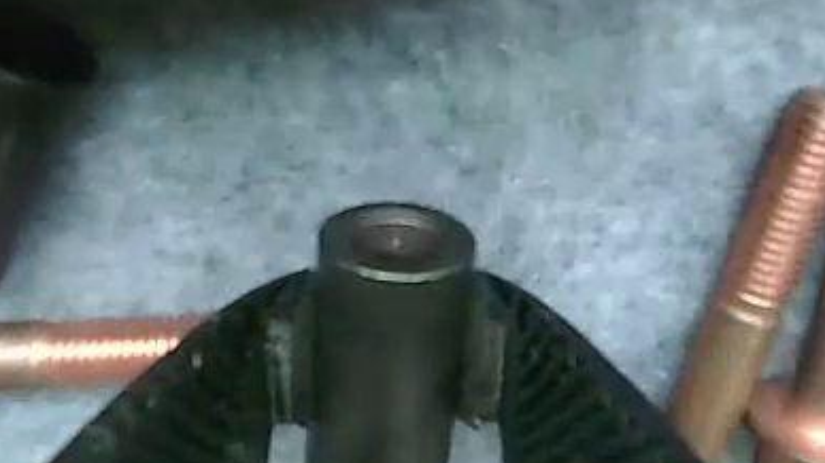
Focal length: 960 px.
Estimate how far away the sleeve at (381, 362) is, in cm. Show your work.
Physical size ≈ 2.2 cm
Endpoints: (297, 359), (482, 367)
Apparent size = √((482 - 297)² + (367 - 359)²) = 185 px
Distance = focal length · physical size / apparent size = 960 · 2.2 / 185 = 11.4 cm
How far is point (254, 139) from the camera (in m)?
0.12
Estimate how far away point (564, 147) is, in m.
0.12
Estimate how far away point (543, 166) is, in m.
0.12
